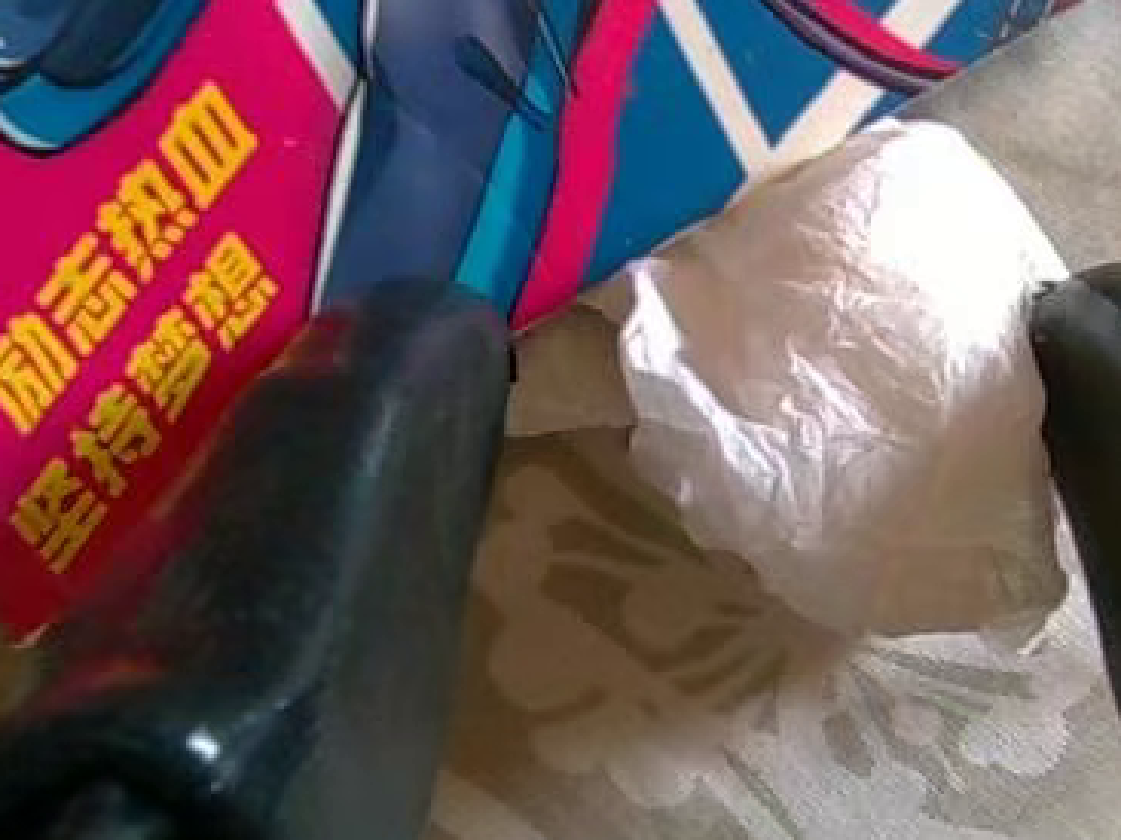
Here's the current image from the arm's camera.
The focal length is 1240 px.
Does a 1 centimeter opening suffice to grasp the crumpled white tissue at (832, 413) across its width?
no
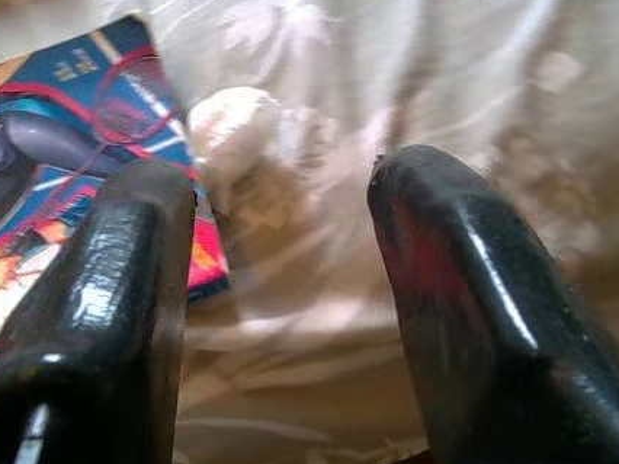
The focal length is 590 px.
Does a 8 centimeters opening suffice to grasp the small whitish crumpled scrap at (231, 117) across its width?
yes
